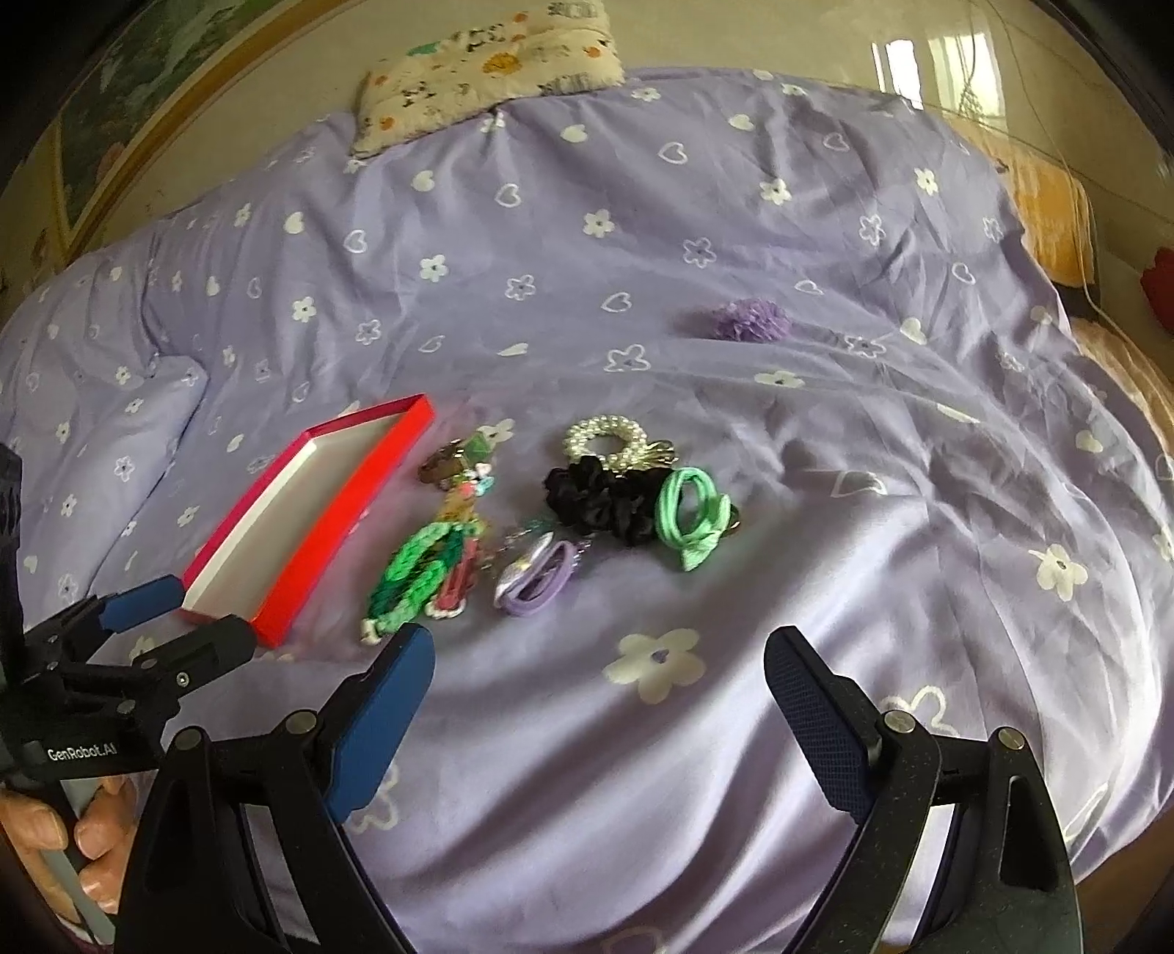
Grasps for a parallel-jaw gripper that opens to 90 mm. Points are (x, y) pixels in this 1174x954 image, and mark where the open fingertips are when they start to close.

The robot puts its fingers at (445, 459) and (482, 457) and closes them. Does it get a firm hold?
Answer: Yes

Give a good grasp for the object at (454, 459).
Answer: [[451, 449], [489, 464]]

